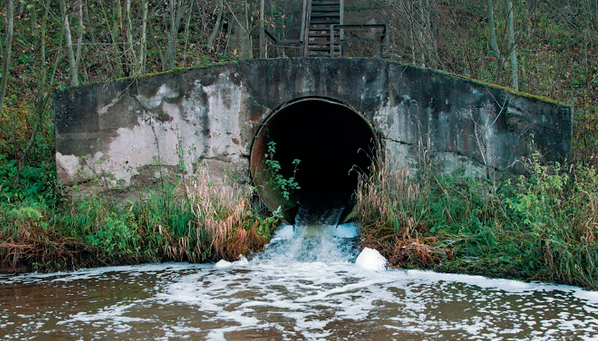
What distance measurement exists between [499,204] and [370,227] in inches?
61.6

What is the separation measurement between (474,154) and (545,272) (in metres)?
2.14

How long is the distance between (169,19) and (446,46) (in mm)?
6182

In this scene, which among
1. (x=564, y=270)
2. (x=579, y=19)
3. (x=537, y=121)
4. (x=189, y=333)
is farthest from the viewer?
(x=579, y=19)

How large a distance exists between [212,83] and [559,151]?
4.44 metres

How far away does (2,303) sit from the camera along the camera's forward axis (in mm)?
6046

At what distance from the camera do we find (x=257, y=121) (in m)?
8.78

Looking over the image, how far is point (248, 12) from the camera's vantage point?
1506 centimetres

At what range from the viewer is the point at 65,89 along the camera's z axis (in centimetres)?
876

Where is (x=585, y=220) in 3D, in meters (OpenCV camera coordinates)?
(2.83, 0.50, 6.39)

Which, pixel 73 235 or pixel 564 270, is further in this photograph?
pixel 73 235

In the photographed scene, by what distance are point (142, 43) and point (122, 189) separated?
9.15 feet

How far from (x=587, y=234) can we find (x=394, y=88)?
3.14 meters

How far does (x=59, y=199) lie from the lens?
8.86m

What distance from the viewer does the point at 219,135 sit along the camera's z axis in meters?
8.77

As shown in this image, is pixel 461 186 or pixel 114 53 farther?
pixel 114 53

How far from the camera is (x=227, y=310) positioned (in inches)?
223

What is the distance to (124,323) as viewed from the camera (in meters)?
5.30

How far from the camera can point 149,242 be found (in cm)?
787

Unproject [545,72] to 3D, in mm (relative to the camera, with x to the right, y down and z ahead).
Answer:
(4648, -1853, 12258)

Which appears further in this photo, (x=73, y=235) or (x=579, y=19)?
(x=579, y=19)

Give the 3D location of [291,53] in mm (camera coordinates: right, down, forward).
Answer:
(-157, -2717, 15447)

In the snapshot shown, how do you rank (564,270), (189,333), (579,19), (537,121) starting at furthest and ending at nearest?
1. (579,19)
2. (537,121)
3. (564,270)
4. (189,333)
